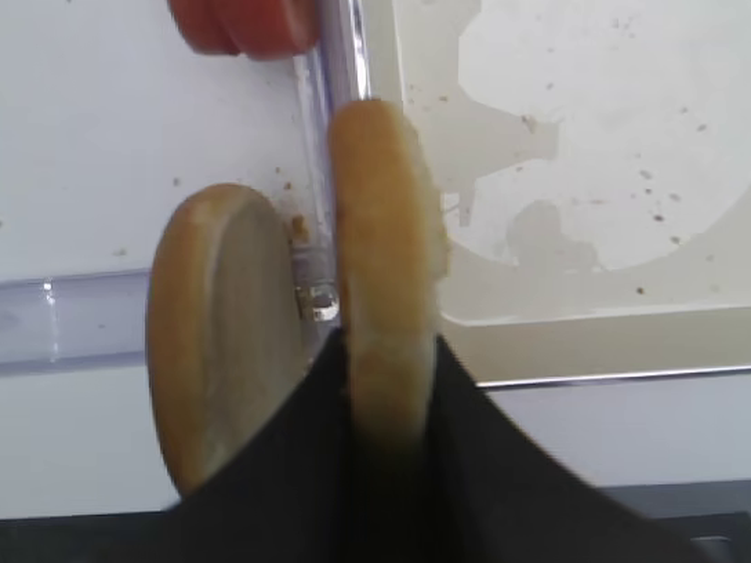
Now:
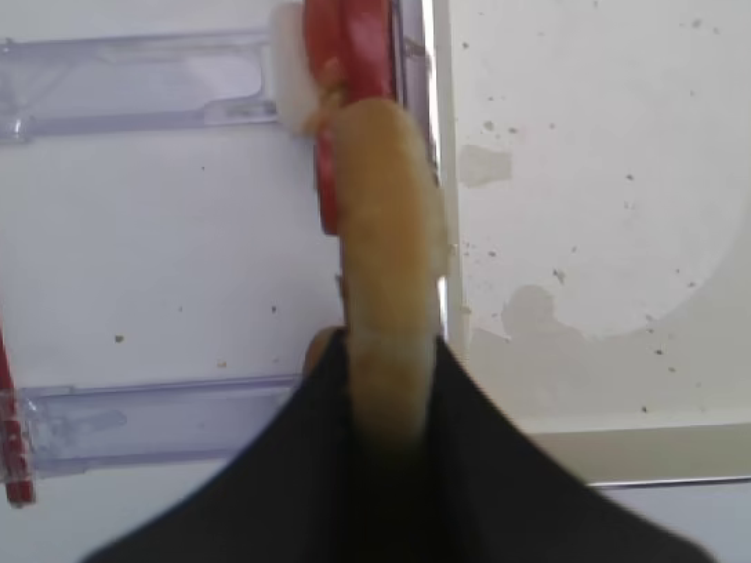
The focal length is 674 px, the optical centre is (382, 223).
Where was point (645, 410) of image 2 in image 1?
[641, 293]
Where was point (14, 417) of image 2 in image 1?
out of view
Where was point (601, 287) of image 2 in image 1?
[582, 137]
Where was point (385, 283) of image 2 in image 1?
moved
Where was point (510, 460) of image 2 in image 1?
on the gripper
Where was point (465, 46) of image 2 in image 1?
out of view
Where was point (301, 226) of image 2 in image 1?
[200, 72]
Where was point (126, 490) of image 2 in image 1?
[26, 403]
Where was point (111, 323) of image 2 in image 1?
out of view
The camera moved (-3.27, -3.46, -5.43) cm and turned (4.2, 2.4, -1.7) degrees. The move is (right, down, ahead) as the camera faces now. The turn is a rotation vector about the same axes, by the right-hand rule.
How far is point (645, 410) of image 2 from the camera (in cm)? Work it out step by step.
Match in image 1: (641, 293)
Lens distortion: small
Corrected for the turn = (641, 293) rotated by (-4.2, -2.4, 1.7) degrees = (609, 349)
Shift in y = 349 - 410 = -61 px
Pixels from centre = 349 - 223 = 126 px
Depth = (focal length · move down - pixels from centre · move ahead) / shift = (674 · (-3.46) - 126 · (-5.43)) / (-61) = (-2332.04 - (-684.18)) / (-61) = -1647.86 / (-61) = 27.0 cm
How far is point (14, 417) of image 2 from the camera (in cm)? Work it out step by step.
Match in image 1: out of view, so can't triangulate
Estimated depth ≈ 28.5 cm
